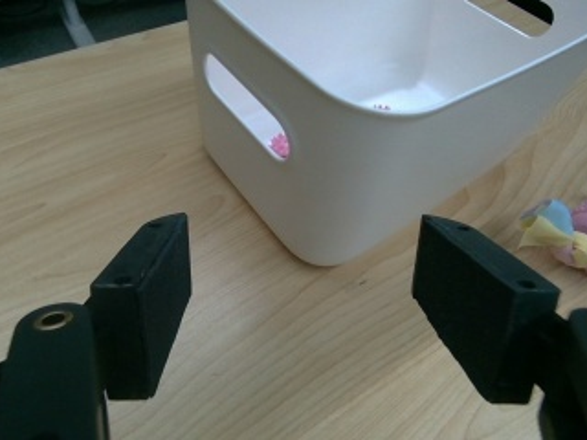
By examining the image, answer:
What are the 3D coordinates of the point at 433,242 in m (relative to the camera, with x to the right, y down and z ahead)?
(0.033, 0.005, 0.096)

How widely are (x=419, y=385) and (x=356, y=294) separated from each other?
0.219 feet

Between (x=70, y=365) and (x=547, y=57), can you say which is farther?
(x=547, y=57)

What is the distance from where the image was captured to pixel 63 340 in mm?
60

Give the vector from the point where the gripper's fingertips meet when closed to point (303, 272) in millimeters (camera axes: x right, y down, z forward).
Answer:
(5, 29, 165)

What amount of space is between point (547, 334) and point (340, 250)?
0.185 m

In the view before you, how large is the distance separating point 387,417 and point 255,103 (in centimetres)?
26.2

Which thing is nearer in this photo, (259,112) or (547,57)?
(547,57)

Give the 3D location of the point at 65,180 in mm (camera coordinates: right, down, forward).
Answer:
(-175, -30, 291)

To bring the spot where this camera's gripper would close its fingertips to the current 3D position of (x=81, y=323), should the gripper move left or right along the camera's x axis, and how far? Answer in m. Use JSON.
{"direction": "left", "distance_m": 0.036}

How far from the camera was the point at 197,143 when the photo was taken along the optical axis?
331 mm

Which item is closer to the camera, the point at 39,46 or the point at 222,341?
the point at 222,341

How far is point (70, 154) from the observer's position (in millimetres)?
306

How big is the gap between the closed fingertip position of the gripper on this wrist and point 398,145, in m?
0.089

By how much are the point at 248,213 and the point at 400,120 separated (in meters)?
0.161

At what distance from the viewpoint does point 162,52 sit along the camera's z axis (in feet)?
1.297

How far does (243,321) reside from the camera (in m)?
0.252

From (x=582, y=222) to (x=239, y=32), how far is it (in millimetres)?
262

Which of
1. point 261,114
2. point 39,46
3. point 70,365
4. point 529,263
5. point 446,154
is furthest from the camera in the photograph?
point 39,46

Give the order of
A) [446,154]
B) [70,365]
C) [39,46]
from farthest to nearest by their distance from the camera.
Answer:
[39,46] → [446,154] → [70,365]

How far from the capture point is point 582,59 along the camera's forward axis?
24.4 centimetres

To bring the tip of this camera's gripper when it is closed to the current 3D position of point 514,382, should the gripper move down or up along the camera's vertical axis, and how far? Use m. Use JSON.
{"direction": "down", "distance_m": 0.022}

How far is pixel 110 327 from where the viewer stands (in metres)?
0.069

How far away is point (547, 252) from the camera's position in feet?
1.050

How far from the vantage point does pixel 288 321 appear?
0.257 meters

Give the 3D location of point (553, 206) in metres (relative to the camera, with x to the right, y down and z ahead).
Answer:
(0.171, -0.009, 0.275)

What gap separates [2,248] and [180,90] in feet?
0.661
